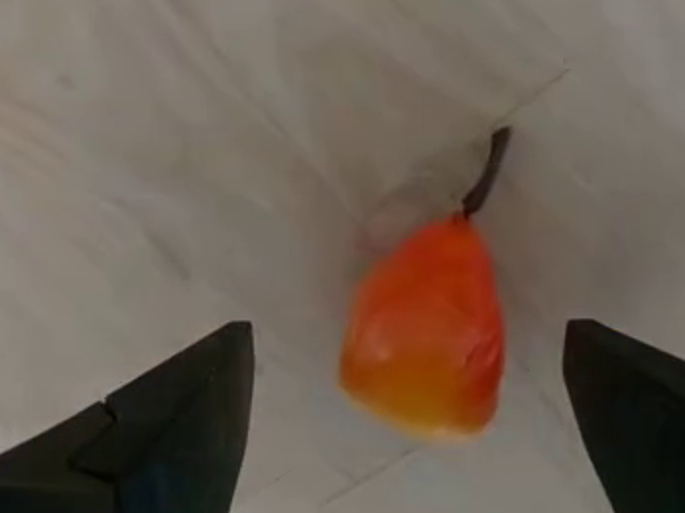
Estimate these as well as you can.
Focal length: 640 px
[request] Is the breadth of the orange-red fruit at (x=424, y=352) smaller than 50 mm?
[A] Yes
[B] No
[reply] [A] Yes
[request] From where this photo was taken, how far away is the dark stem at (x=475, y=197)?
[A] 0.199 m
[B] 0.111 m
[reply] [B] 0.111 m
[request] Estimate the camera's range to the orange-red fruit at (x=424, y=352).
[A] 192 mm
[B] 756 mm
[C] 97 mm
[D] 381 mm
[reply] [C] 97 mm
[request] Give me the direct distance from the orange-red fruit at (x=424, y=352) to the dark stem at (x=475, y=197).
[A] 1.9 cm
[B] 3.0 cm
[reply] [B] 3.0 cm
